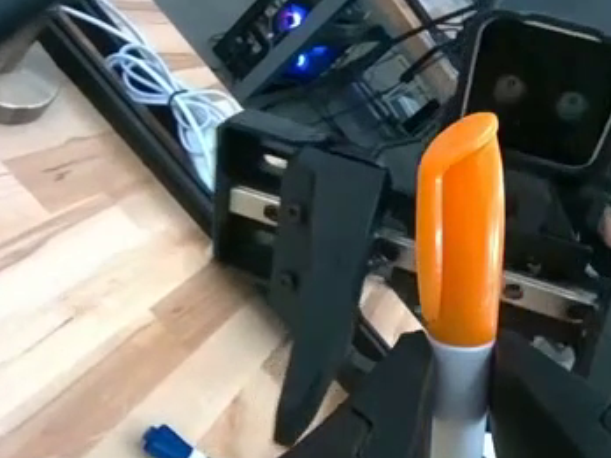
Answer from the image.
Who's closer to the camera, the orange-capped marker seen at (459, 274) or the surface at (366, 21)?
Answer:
orange-capped marker seen at (459, 274)
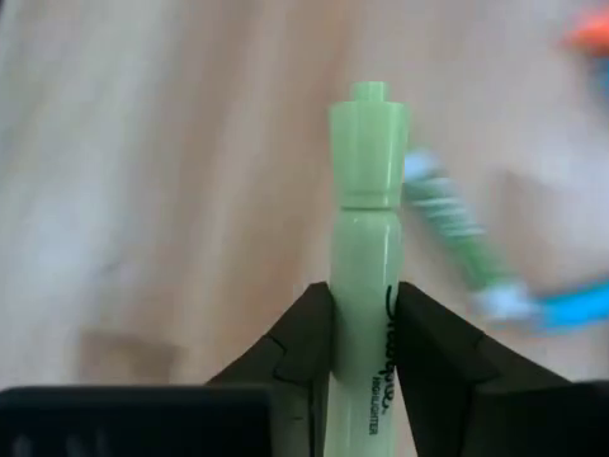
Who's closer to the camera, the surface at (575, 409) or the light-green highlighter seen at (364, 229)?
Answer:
surface at (575, 409)
